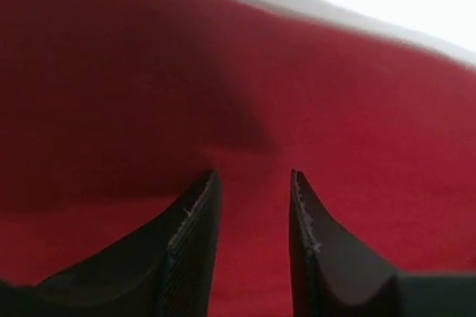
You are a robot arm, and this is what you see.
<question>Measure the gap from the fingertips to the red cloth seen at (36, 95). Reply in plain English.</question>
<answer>6.2 cm away.</answer>
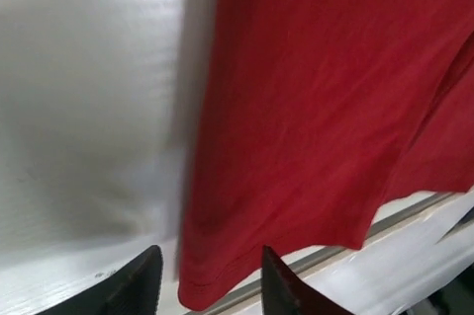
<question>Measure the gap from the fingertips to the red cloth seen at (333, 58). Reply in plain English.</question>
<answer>8.1 cm away.</answer>
